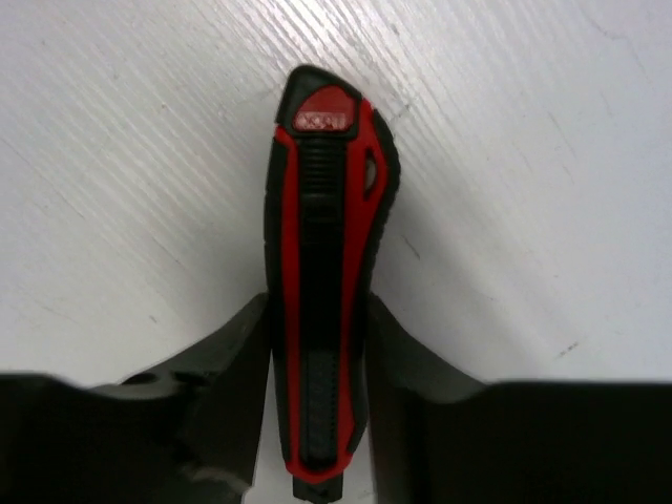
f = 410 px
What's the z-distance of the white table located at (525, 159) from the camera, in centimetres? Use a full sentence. The range from the camera to the white table located at (525, 159) is 13.2 cm.
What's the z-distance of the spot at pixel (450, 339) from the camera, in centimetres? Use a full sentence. The range from the camera to the spot at pixel (450, 339) is 15.4 cm.
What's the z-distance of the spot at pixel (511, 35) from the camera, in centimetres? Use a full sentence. The range from the camera to the spot at pixel (511, 35) is 12.0 cm.
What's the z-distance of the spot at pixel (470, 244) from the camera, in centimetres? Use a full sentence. The range from the camera to the spot at pixel (470, 244) is 14.2 cm.
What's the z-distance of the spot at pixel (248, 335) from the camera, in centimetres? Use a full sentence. The range from the camera to the spot at pixel (248, 335) is 10.3 cm.
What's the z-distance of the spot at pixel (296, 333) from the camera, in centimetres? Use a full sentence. The range from the camera to the spot at pixel (296, 333) is 13.0 cm.
